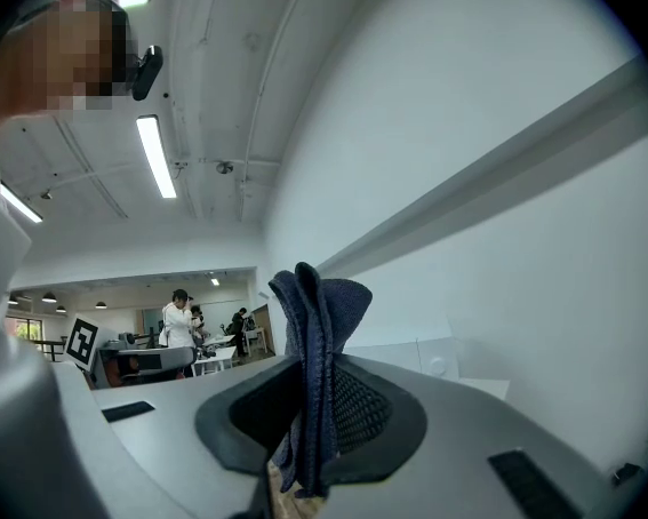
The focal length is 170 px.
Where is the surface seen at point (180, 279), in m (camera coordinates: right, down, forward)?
(-4.800, 0.617, 4.690)

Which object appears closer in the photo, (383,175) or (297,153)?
(383,175)

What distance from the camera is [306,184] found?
155.6cm

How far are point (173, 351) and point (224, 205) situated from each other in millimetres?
3634

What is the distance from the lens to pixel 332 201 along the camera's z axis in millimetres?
1215

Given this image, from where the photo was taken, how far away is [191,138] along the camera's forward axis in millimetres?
1603

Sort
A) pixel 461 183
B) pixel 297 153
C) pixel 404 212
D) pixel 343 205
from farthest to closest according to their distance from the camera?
1. pixel 297 153
2. pixel 343 205
3. pixel 404 212
4. pixel 461 183

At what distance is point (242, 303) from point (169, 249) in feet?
10.105

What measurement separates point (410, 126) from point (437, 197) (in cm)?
33.5

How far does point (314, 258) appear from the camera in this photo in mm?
1501

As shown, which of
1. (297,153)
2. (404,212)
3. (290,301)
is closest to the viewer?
(290,301)

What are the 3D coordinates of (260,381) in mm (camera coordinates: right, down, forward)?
(-29, 56, 66)

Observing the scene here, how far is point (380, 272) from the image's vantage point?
3.572 ft

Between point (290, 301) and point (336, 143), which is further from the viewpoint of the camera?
point (336, 143)

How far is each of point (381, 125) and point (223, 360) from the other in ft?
8.726

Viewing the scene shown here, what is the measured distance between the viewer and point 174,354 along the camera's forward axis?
0.518 feet

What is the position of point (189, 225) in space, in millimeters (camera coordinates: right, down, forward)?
(-2752, -726, 2960)

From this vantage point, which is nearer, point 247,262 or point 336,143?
point 336,143

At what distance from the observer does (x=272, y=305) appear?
3.275m

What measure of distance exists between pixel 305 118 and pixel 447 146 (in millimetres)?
1554

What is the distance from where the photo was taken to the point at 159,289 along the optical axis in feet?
14.428

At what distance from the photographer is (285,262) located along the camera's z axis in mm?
2272

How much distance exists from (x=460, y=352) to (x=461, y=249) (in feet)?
1.557
